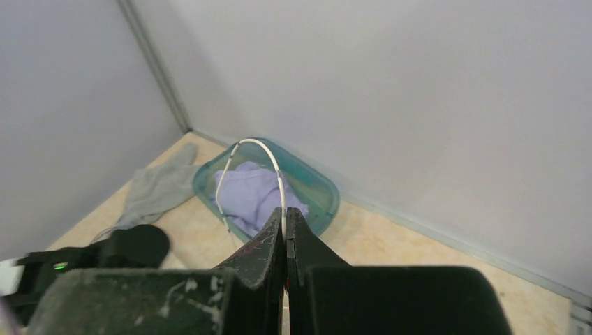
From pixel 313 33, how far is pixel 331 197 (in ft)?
1.179

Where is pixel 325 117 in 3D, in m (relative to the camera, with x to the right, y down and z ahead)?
(0.067, -0.118, 0.688)

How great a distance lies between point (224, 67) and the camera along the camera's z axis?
77.1 centimetres

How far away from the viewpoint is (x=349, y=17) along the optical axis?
0.503 m

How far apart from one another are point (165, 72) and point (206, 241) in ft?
1.791

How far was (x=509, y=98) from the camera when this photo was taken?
1.462ft

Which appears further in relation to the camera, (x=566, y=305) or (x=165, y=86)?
(x=165, y=86)

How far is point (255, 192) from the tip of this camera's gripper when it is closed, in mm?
587

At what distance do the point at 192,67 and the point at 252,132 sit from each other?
0.245 metres

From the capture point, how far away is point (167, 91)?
0.971 metres

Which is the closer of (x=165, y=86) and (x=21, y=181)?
(x=21, y=181)

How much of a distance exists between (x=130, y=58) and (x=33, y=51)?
22.2 cm

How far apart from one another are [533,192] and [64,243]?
1077 mm

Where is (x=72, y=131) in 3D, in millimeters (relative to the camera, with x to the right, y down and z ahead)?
(-594, -101, 791)

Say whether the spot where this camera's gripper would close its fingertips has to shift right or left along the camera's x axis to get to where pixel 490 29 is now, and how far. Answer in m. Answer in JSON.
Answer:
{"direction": "right", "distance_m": 0.266}

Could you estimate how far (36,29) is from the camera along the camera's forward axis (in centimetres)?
66.2

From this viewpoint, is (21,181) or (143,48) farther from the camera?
(143,48)

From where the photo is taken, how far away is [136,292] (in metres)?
0.032

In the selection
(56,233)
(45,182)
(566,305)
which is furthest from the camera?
(56,233)

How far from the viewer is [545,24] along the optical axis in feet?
1.209

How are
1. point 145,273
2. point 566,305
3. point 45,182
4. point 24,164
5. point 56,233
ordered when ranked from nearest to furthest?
point 145,273
point 566,305
point 24,164
point 45,182
point 56,233

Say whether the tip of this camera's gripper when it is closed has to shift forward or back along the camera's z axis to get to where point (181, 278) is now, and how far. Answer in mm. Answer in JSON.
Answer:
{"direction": "back", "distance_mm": 116}

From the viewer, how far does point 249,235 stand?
704mm

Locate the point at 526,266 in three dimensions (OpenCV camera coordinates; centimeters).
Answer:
(49.3, 20.7, 63.9)

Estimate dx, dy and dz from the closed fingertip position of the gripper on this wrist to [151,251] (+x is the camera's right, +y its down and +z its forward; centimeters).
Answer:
(-17.0, 7.8, 21.3)

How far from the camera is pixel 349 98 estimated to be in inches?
24.22

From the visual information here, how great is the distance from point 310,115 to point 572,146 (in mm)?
471
